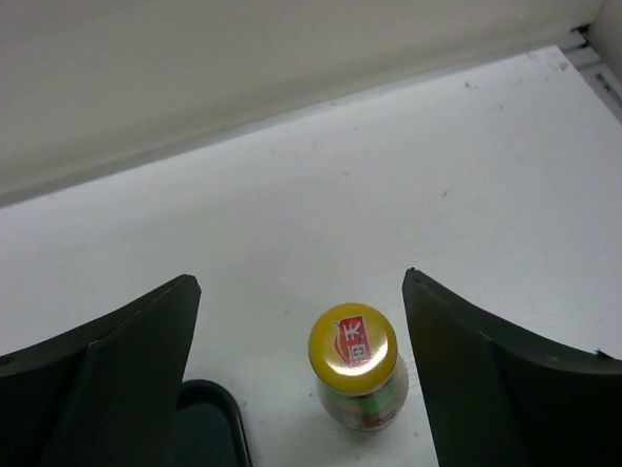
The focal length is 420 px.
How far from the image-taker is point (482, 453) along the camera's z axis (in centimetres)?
8.2

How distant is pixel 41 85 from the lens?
37.7cm

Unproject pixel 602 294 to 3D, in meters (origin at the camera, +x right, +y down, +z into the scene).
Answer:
(0.234, 0.049, 0.329)

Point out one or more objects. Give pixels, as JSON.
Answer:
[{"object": "yellow-capped sauce bottle", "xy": [354, 358]}]

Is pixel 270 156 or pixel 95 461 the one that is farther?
pixel 270 156

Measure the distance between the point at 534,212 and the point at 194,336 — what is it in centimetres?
31.9

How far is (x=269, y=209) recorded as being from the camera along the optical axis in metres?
0.41

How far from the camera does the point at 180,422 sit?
0.33 metres

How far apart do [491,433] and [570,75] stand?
1.560 ft

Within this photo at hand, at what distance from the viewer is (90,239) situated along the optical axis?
42.0cm

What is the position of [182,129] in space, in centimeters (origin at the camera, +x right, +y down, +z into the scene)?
(-14.5, -11.7, 46.8)

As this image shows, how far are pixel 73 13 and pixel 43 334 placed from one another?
0.28 m

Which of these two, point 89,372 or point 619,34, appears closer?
point 89,372

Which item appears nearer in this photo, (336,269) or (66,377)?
(66,377)

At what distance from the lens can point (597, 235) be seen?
0.35 meters

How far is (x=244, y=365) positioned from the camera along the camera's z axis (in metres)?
0.34

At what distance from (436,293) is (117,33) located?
1.191ft

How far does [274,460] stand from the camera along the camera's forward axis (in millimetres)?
308
